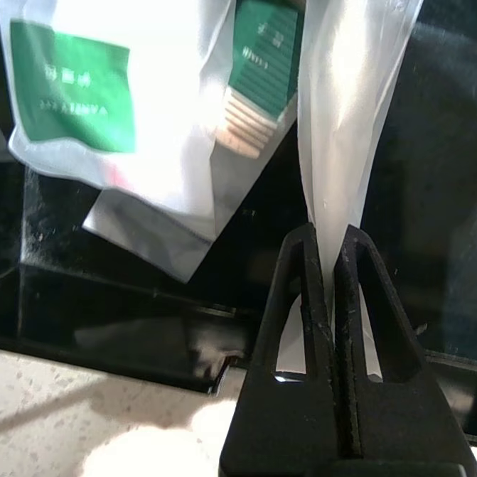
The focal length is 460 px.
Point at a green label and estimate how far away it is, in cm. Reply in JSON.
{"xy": [74, 98], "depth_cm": 11.1}
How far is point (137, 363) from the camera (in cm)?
13.1
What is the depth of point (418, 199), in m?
0.154
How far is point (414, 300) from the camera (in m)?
0.166
